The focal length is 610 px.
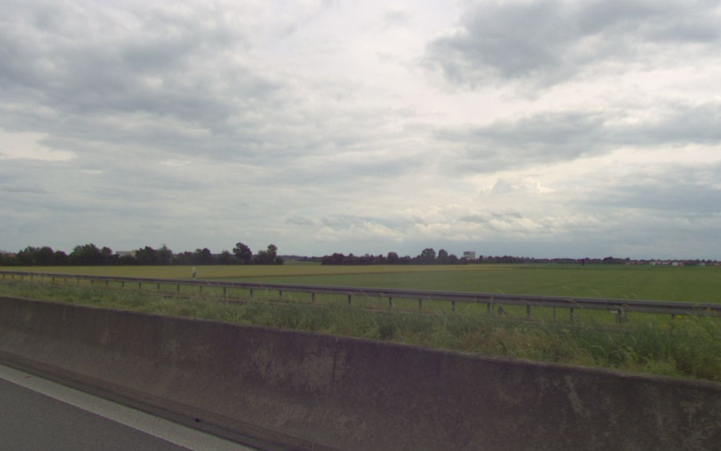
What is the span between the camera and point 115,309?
809 centimetres

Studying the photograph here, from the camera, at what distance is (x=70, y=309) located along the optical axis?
7700 mm

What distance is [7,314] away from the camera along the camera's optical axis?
9.19 metres

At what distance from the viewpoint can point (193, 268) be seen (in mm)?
29595

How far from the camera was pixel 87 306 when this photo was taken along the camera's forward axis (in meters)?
8.50

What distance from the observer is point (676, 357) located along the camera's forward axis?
3809 millimetres

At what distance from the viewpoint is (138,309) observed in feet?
24.6

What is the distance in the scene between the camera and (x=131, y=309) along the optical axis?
26.1 ft

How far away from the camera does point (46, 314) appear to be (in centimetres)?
822

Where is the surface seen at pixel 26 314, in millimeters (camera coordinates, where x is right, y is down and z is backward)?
(-4748, 1249, -8699)
